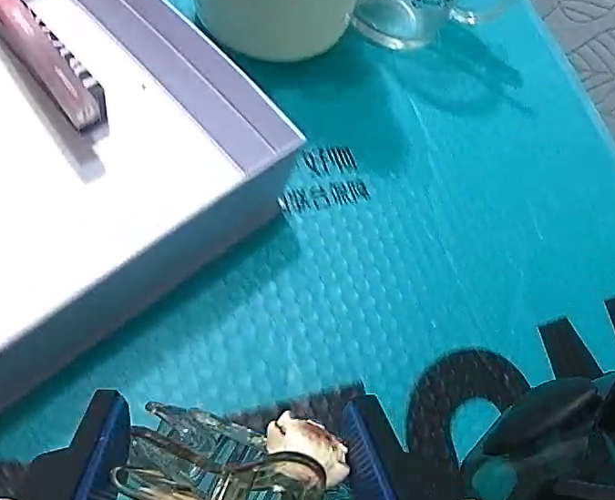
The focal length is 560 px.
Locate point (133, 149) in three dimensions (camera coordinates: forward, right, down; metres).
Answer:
(0.271, -0.087, -0.051)

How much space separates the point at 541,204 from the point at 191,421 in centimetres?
28.6

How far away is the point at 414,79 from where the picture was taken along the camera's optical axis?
0.348 meters

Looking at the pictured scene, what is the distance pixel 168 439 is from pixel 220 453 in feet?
0.039

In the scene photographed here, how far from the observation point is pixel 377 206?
297 millimetres

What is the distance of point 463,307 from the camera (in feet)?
0.939

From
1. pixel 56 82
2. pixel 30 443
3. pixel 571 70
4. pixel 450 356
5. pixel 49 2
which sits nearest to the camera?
pixel 30 443

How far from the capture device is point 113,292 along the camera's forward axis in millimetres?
203

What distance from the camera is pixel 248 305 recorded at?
256 millimetres

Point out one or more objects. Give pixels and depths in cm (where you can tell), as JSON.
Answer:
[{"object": "open lavender gift box", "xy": [251, 153]}, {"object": "teal mat", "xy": [415, 237], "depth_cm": 29.5}, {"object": "pink-and-black comb", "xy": [42, 54], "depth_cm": 23.8}]

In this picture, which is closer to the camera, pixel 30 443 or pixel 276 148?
pixel 30 443

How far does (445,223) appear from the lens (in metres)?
0.306

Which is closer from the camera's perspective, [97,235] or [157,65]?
[97,235]

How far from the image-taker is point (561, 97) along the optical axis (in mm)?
383

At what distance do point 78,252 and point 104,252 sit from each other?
0.012 metres

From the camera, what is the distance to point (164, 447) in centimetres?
11.0

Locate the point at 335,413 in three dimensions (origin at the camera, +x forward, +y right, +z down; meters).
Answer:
(0.246, 0.014, 0.074)

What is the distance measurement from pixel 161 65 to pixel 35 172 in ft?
0.289
